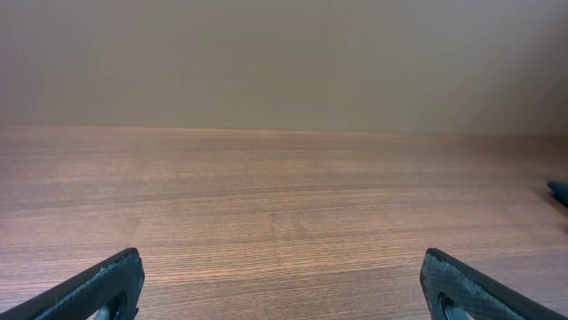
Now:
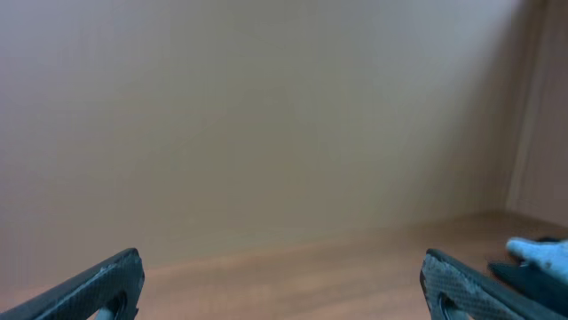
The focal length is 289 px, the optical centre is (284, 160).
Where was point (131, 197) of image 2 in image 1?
[171, 53]
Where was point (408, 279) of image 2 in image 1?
[454, 184]
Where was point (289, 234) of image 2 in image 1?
[331, 122]
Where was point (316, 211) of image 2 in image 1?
[365, 101]
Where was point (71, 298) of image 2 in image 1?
on the gripper
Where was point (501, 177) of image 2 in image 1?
out of view
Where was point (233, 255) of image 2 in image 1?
[271, 133]
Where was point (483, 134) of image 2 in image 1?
out of view
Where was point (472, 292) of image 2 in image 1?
on the gripper
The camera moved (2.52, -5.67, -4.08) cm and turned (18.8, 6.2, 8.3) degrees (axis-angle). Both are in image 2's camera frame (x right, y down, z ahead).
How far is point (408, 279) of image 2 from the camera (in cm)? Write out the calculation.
Same point in image 1: (454, 184)
Lens distortion: small
With the camera's turn undone = (454, 184) rotated by (-18.8, -6.2, -8.3) degrees = (433, 257)
Disparity in x = 433 − 408 = 25 px
Pixels from centre = 433 − 284 = 149 px
Depth = (focal length × move right − pixels from centre × move ahead) / disparity = (289 × 2.52 − 149 × (-4.08)) / 25 = (728.28 − (-607.92)) / 25 = 1336.2 / 25 = 53.4 cm
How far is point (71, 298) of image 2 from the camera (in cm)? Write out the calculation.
Same point in image 1: it moves with the camera, so can't triangulate
Depth by eye ≈ 6.4 cm
